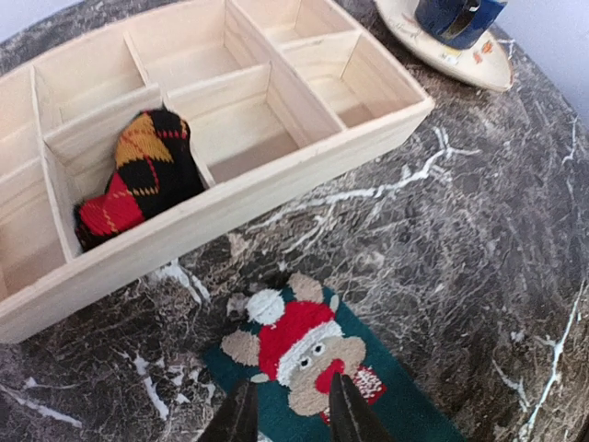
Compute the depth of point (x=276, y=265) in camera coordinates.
Around 18.6 cm.
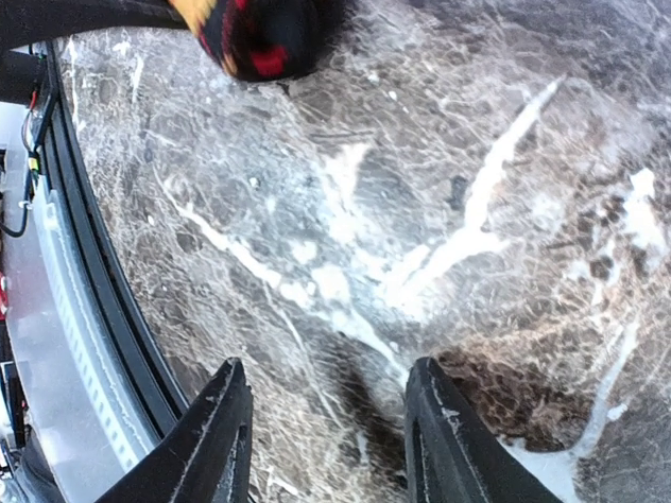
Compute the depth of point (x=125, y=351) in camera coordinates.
Around 17.9 cm.
